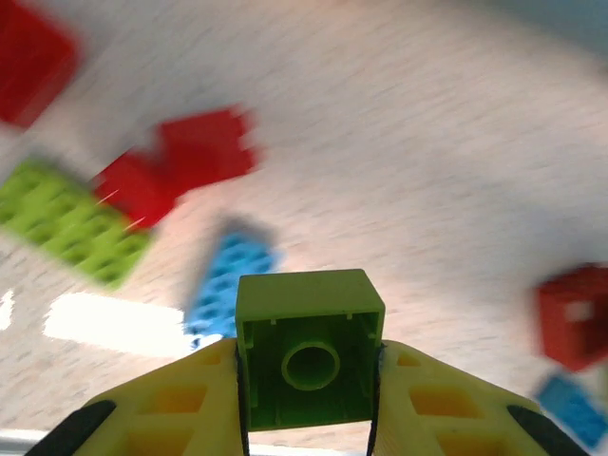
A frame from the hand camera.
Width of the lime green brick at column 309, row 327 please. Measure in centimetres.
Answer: 3.0
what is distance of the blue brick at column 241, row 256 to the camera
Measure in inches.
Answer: 7.4
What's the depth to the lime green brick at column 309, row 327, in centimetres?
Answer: 8.7
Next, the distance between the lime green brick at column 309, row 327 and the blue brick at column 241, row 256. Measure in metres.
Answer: 0.107
